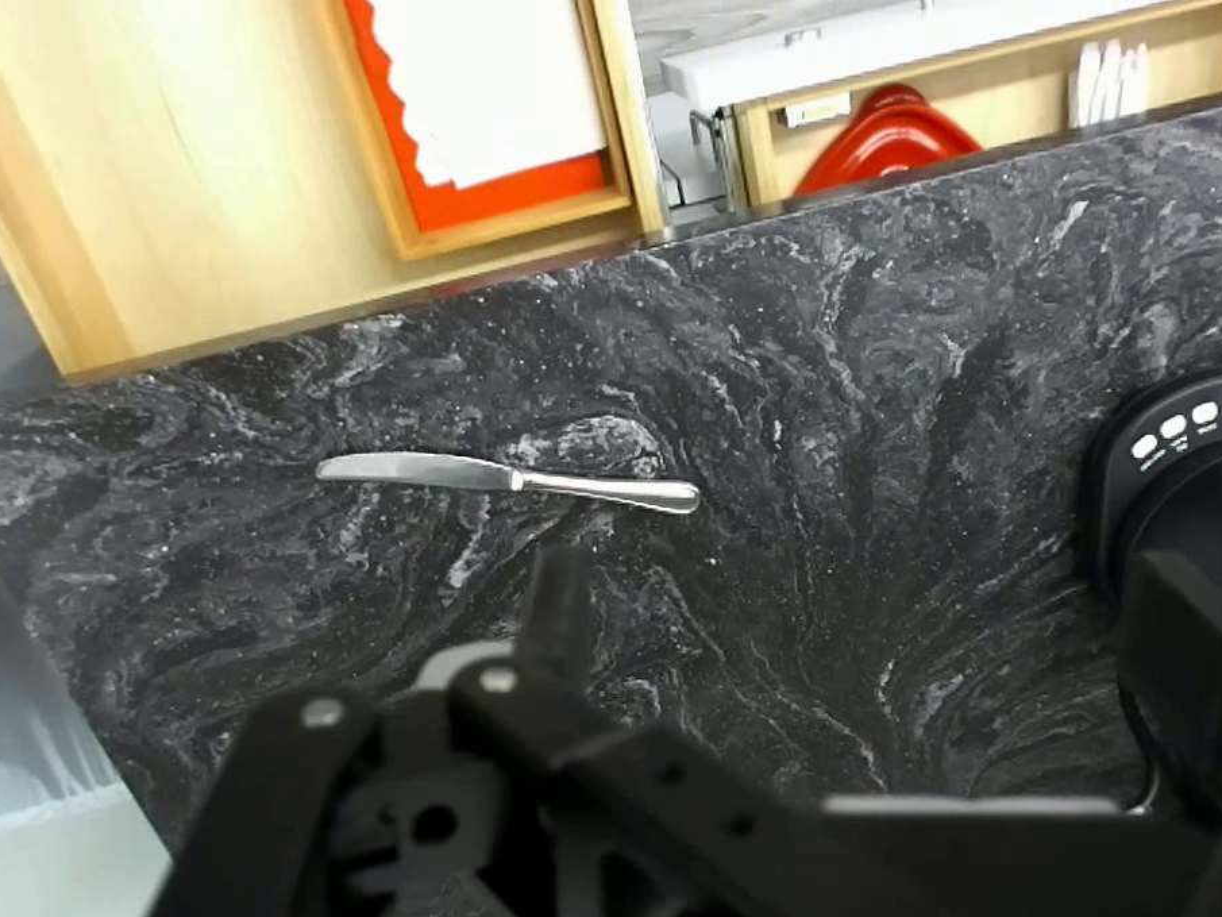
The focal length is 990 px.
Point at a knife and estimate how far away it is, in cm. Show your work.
Position in the image: (374, 467)
Opposite edges: (324, 461), (700, 497)
Size in pixels = sqrt((700 - 324)^2 + (497 - 461)^2) = 378 px
Actual size ≈ 22.7 cm
Distance = focal length * actual size / size in pixels = 990 * 22.7 / 378 = 59.5 cm
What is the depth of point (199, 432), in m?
0.559
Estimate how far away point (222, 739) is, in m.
0.651
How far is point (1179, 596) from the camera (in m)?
0.143
